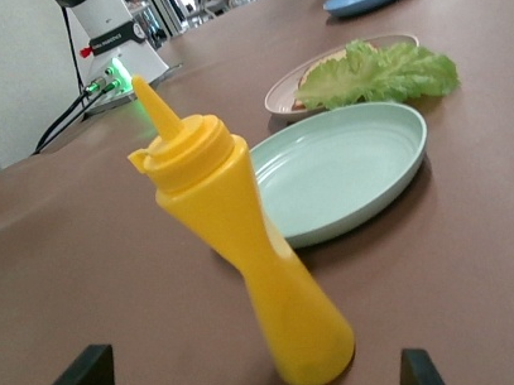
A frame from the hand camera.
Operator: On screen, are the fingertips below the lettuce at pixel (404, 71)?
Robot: Yes.
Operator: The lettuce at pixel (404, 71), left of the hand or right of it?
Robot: Looks like right.
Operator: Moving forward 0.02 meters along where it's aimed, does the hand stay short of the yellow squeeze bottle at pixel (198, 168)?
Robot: yes
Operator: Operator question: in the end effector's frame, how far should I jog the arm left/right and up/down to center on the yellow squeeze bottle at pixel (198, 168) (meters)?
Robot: Go 0.027 meters left and 0.060 meters up.
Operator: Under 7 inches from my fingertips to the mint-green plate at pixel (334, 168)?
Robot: no
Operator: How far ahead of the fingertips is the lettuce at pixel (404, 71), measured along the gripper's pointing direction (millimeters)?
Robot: 358 millimeters more.
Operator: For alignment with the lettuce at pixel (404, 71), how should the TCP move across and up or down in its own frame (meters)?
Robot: It's 0.129 meters right and 0.132 meters up.
